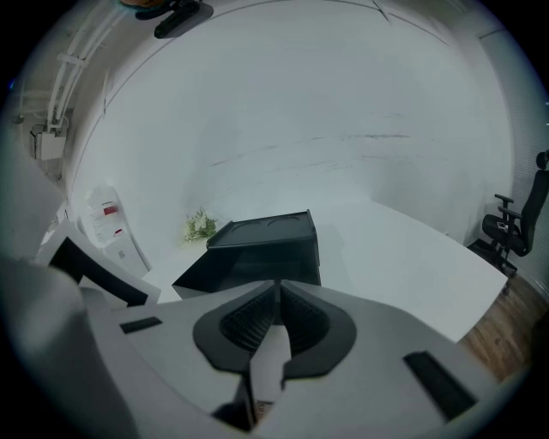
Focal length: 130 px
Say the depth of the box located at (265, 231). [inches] 11.1
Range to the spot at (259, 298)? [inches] 3.2
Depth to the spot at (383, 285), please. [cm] 16.5
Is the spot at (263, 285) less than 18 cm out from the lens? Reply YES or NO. YES
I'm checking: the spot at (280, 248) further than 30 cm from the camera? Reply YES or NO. NO
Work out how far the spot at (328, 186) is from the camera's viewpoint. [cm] 52.5
